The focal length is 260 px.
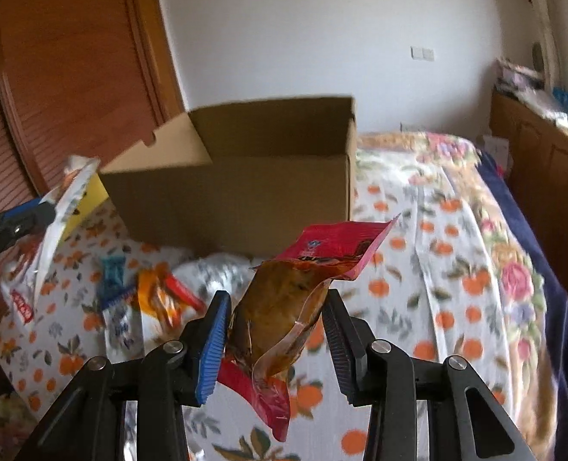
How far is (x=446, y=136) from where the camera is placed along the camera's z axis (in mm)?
1029

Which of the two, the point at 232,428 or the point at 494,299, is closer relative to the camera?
the point at 232,428

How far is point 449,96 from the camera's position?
1.465 metres

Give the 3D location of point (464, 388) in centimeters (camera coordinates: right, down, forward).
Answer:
(5.3, 4.6, 5.3)

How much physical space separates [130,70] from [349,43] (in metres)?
1.397

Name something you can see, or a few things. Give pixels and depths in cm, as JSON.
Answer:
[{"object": "loose snack packets", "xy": [140, 300], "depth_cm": 23.3}, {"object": "orange-print cloth", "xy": [432, 244], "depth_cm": 26.9}]

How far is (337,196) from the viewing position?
211mm

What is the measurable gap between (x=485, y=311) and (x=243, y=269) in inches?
10.00

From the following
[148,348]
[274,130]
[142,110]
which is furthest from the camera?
[142,110]

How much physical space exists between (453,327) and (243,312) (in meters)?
0.196

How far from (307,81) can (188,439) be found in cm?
201.6

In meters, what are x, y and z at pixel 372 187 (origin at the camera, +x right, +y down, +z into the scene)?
(0.130, -0.062, 0.369)

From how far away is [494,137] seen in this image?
1.309 m

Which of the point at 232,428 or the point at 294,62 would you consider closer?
the point at 232,428

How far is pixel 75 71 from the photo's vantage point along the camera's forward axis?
1.928 ft

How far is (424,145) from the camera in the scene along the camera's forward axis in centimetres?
101.8

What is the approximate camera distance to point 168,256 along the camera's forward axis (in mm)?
314

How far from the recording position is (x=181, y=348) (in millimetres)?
74
